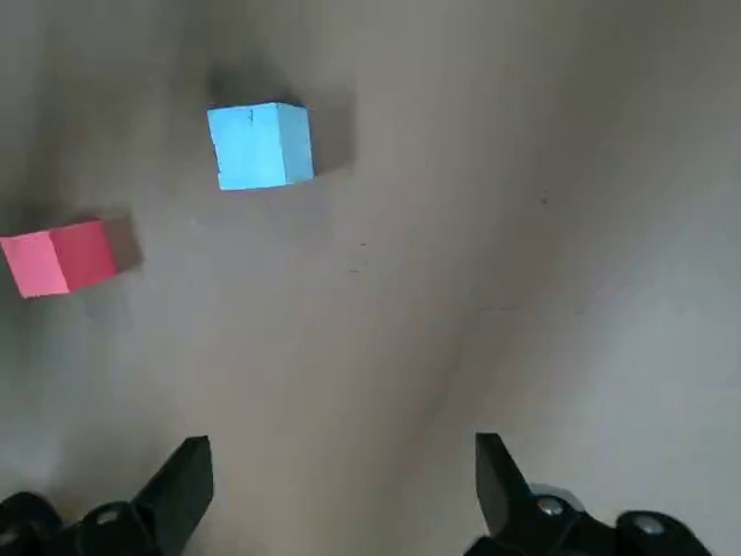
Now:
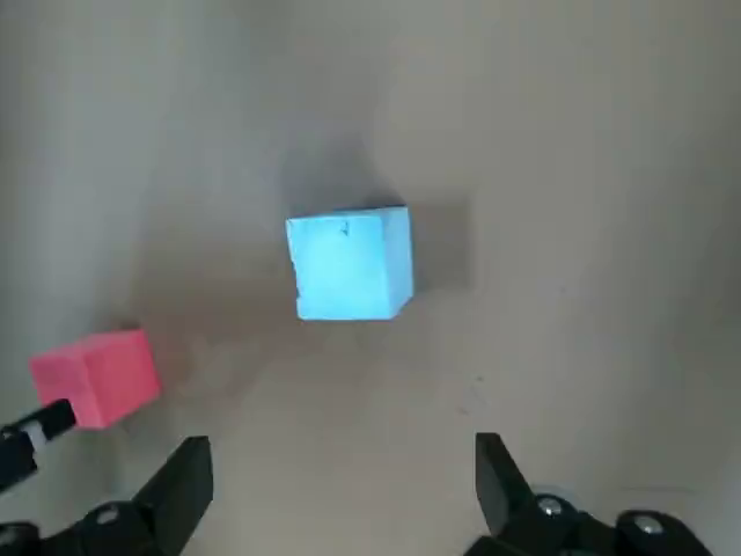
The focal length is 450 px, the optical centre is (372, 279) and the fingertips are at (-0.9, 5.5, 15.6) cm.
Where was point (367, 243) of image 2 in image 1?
[267, 126]
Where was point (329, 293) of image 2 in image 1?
[241, 168]
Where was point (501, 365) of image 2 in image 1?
[380, 230]
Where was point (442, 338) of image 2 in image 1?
[336, 210]
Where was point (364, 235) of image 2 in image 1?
[264, 120]
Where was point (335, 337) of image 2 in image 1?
[249, 205]
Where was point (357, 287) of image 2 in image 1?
[260, 163]
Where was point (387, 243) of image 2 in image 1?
[282, 126]
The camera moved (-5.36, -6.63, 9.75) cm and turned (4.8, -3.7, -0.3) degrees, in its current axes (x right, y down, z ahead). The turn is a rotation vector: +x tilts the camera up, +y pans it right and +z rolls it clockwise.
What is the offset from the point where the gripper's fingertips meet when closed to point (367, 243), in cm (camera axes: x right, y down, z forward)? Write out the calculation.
Same point in image 1: (267, 126)
Lens distortion: small
With the camera's turn undone = (267, 126) rotated by (-4.8, 3.7, 0.3) degrees = (300, 168)
Parallax in y = 168 - 243 = -75 px
Pixels from centre = 168 - 279 = -111 px
Depth = (focal length × move down - pixels from centre × move ahead) / parallax = (450 × (-6.63) - (-111) × 9.75) / (-75) = (-2983.5 - (-1082.25)) / (-75) = -1901.25 / (-75) = 25.4 cm
Right of the camera = (x - centre x) × depth / focal length = (367 - 372) × 25.4 / 450 = -0.3 cm
Down from the camera = (y - centre y) × depth / focal length = (243 - 279) × 25.4 / 450 = -2.0 cm
Offset = (right, down, depth) - fingertips = (-0.3, -2.0, 25.4) - (-0.9, 5.5, 15.6) = (0.6, -7.5, 9.8) cm
Between the fingers? no
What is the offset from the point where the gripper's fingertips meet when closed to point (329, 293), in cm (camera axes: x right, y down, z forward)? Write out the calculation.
Same point in image 1: (241, 168)
Lens distortion: small
With the camera's turn undone = (241, 168) rotated by (-4.8, 3.7, 0.3) degrees = (274, 208)
Parallax in y = 208 - 293 = -85 px
Pixels from centre = 208 - 279 = -71 px
Depth = (focal length × move down - pixels from centre × move ahead) / parallax = (450 × (-6.63) - (-71) × 9.75) / (-85) = (-2983.5 - (-692.25)) / (-85) = -2291.25 / (-85) = 27.0 cm
Right of the camera = (x - centre x) × depth / focal length = (329 - 372) × 27.0 / 450 = -2.6 cm
Down from the camera = (y - centre y) × depth / focal length = (293 - 279) × 27.0 / 450 = 0.8 cm
Offset = (right, down, depth) - fingertips = (-2.6, 0.8, 27.0) - (-0.9, 5.5, 15.6) = (-1.7, -4.7, 11.4) cm
Between the fingers? no
